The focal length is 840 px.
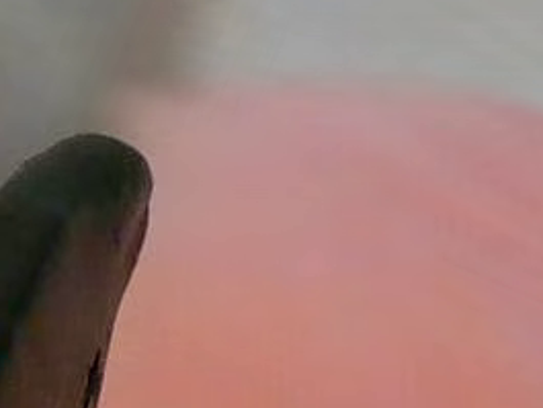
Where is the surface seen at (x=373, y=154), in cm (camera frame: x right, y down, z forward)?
(3.3, -1.6, 26.8)

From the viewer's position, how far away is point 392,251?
8.80 inches

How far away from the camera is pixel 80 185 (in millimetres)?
88

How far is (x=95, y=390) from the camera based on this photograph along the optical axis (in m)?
0.097

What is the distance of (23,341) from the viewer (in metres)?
0.068

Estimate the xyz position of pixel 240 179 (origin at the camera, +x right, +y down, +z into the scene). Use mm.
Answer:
(-9, -8, 254)

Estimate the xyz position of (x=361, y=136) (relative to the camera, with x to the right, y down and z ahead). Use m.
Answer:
(0.030, -0.022, 0.278)

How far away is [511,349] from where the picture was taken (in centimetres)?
19.6

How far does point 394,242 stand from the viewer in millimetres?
227

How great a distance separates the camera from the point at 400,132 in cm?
28.4

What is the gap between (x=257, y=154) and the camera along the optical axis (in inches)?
10.58

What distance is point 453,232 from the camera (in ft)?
0.761
